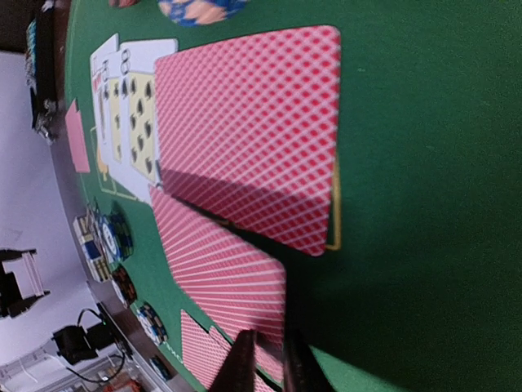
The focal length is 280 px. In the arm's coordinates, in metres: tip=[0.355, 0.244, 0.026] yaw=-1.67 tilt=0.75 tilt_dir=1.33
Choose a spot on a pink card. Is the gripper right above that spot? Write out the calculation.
Pink card: pixel (249, 104)
Where the gripper would land: (271, 340)
Error right in the image ≈ -0.013 m
Error up in the image ≈ 0.081 m
Image right, in the arm's axes = (cos(yaw), sin(yaw)) = (cos(-1.67), sin(-1.67)) = (-0.099, -0.995)
Image up, in the arm's axes = (-sin(yaw), cos(yaw)) = (0.995, -0.099)
Move = error right × image right + error up × image up = -0.013 × (-0.099, -0.995) + 0.081 × (0.995, -0.099) = (0.082, 0.005) m
Goal = tip + move = (0.355, 0.244) + (0.082, 0.005) = (0.437, 0.249) m
Length of the move = √(0.082² + 0.005²) = 0.082 m
Lined up (within 0.02 m)? 0.082 ≥ 0.02, so no
